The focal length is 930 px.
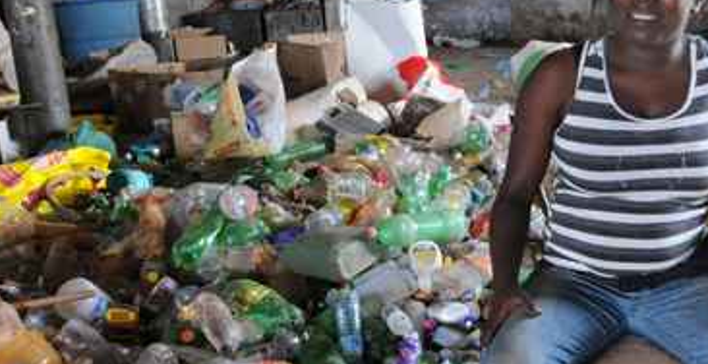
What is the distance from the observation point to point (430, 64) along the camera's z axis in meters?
5.06

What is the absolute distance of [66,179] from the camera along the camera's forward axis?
4.02 meters

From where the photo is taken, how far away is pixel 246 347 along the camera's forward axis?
2611mm

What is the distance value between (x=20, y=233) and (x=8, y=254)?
171 mm

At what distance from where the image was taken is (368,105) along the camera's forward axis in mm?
4585

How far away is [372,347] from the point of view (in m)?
2.62

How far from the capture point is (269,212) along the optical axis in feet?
10.9

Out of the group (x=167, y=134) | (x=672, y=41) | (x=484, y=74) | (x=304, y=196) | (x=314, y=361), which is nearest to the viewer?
(x=672, y=41)

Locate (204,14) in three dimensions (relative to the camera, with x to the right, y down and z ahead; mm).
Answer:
(-1289, -1442, 8129)

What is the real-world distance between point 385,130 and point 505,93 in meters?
1.34

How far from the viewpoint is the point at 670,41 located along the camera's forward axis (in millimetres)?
1763

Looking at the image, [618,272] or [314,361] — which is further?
[314,361]

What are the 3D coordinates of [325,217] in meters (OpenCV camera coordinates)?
(-0.10, 0.12, 3.22)

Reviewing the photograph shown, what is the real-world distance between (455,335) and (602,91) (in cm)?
103

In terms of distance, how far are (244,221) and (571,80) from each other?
1.61m

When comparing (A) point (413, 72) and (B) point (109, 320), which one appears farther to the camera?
(A) point (413, 72)

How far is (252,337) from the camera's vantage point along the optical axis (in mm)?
2629

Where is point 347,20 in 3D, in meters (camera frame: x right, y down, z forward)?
(-0.03, -0.87, 5.05)

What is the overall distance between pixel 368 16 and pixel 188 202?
205 centimetres

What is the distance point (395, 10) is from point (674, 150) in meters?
3.37

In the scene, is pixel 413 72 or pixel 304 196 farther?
pixel 413 72

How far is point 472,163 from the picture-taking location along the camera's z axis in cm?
403

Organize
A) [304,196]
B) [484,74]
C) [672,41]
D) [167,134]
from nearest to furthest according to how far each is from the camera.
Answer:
[672,41], [304,196], [167,134], [484,74]
